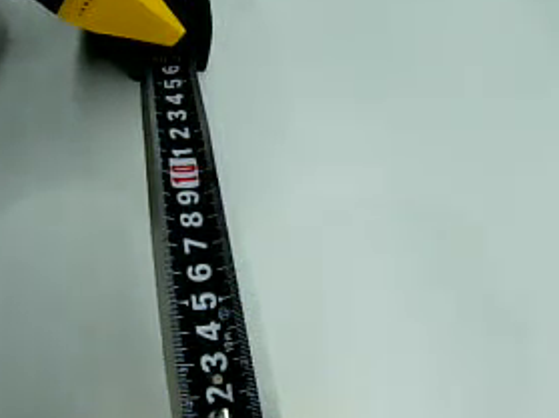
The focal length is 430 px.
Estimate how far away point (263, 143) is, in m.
0.170
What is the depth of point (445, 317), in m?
0.139
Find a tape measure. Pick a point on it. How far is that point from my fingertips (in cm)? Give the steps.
Where the fingertips would meet: pixel (242, 413), depth ≈ 12.5 cm
Tape measure: pixel (207, 335), depth ≈ 11.9 cm
Forward = object depth - fingertip depth = 11.9 - 12.5 = -0.6 cm
Right of the fingertips ≈ -1.1 cm
Down from the fingertips ≈ -2.9 cm
Total distance = sqrt(forward^2 + right^2 + down^2) = sqrt((-0.6)^2 + (-1.1)^2 + (-2.9)^2) = 3.2 cm
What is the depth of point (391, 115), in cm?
17.6
